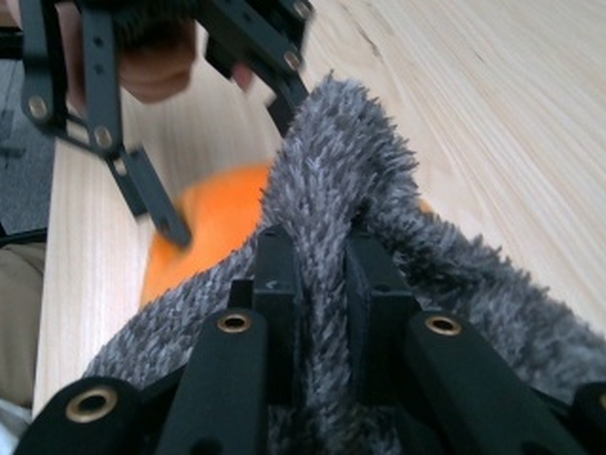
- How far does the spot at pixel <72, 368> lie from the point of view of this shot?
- That's 19.3 centimetres.
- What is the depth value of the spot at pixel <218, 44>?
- Depth: 18.1 centimetres.
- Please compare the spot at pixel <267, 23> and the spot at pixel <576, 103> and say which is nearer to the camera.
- The spot at pixel <267, 23> is closer to the camera.
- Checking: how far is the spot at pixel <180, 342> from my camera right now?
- It's roughly 8.9 centimetres from the lens.
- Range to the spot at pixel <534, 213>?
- I'd estimate 26.3 centimetres.
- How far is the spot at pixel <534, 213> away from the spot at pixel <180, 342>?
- Straight line: 24.4 centimetres.
